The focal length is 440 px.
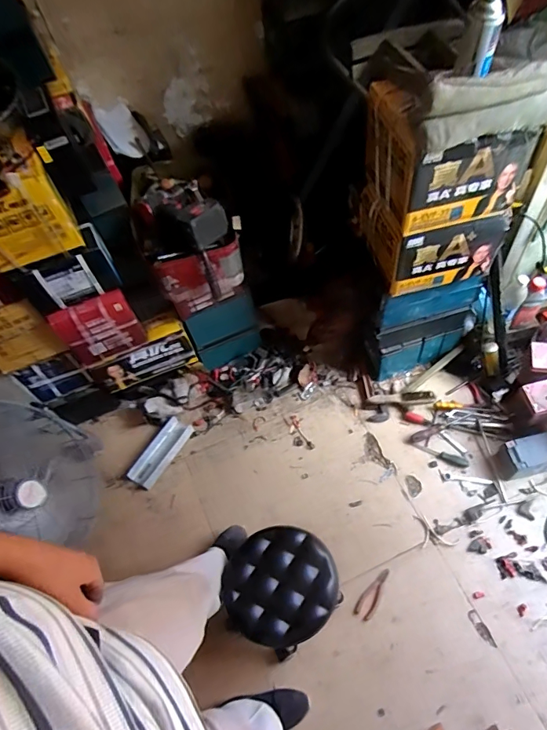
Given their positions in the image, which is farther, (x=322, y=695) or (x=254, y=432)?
(x=254, y=432)

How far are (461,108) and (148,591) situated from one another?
974mm

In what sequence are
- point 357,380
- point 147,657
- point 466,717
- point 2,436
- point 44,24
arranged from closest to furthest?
point 147,657, point 466,717, point 44,24, point 2,436, point 357,380

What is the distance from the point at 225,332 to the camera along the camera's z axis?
1.504 meters

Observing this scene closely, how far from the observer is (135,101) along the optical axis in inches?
57.35

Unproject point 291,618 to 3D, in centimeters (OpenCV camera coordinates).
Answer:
(4.5, 62.4, 98.6)

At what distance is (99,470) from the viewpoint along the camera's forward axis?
1.467 metres

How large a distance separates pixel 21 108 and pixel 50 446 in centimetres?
91.2

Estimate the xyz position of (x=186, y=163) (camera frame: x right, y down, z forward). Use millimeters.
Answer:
(-235, -552, 1409)

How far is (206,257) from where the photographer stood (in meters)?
1.172

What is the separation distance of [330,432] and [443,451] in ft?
1.248

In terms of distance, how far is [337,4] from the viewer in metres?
1.342

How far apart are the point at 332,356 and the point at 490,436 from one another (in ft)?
1.990

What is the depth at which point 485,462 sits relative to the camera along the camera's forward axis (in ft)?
4.338

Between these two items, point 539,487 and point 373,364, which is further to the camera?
point 373,364

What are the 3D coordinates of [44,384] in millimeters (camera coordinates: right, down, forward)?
(-680, 80, 1418)

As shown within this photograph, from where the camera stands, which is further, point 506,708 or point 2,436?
point 2,436

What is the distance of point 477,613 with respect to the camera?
108.3cm

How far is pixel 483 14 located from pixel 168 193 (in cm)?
76.6

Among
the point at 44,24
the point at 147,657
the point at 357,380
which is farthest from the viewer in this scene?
the point at 357,380

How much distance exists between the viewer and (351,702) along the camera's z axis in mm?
1021

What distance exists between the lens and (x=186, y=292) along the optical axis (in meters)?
1.241

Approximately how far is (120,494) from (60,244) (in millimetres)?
754
